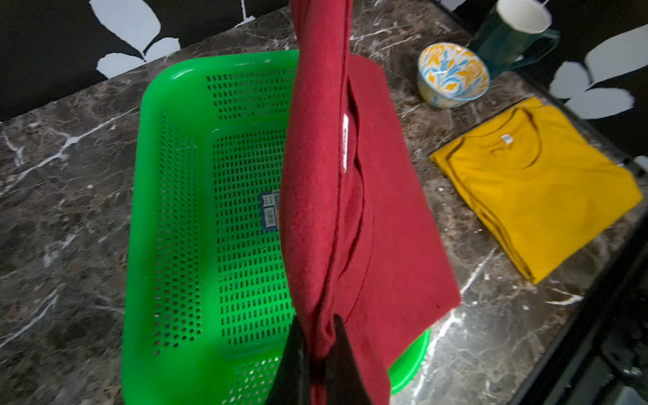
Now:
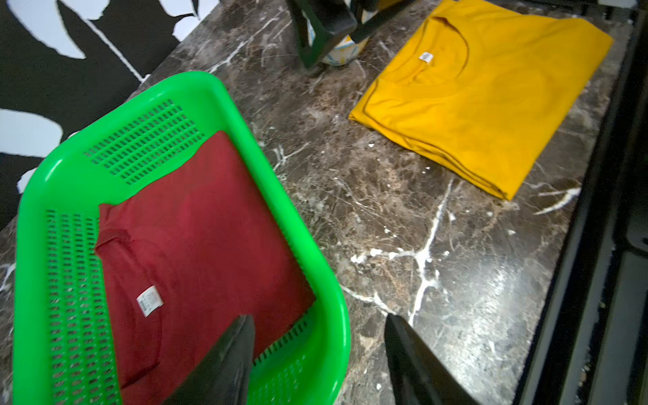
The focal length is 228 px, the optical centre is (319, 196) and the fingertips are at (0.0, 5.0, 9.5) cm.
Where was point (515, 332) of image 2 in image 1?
[506, 380]
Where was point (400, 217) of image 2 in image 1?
[448, 259]
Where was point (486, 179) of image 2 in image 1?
[524, 260]
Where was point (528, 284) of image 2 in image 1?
[526, 350]
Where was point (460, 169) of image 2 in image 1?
[506, 243]
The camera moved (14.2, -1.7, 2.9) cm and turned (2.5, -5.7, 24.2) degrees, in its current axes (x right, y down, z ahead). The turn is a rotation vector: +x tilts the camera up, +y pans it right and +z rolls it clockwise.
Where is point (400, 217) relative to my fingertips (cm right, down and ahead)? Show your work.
Match in image 1: (448, 259)
Lens distortion: small
With the camera's turn undone = (448, 259) rotated by (-2.5, 5.7, -24.2) degrees = (499, 206)
Parallax in x = 499 − 400 = 99 px
Pixels from centre = 499 − 319 = 180 px
Depth = (focal length × move right − pixels from centre × move ahead) / parallax = (228 × 14.2 − 180 × 2.9) / 99 = (3237.6 − 522) / 99 = 2715.6 / 99 = 27.4 cm
Right of the camera ≈ 9.9 cm
Down from the camera ≈ 2.4 cm
Offset = (right, down, depth) − fingertips = (9.9, 2.4, 27.4) − (0.0, 5.0, 9.5) = (9.9, -2.6, 17.9) cm
Between the fingers? no
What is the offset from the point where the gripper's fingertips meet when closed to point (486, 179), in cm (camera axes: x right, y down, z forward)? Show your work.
Match in image 1: (524, 260)
Lens distortion: small
With the camera's turn undone = (524, 260) rotated by (-2.5, 5.7, -24.2) degrees = (582, 173)
Parallax in x = 582 − 486 = 96 px
Pixels from centre = 582 − 319 = 263 px
Depth = (focal length × move right − pixels from centre × move ahead) / parallax = (228 × 14.2 − 263 × 2.9) / 96 = (3237.6 − 762.7) / 96 = 2474.9 / 96 = 25.8 cm
Right of the camera ≈ 19.1 cm
Down from the camera ≈ -1.9 cm
Offset = (right, down, depth) − fingertips = (19.1, -1.9, 25.8) − (0.0, 5.0, 9.5) = (19.1, -6.9, 16.3) cm
Between the fingers? no
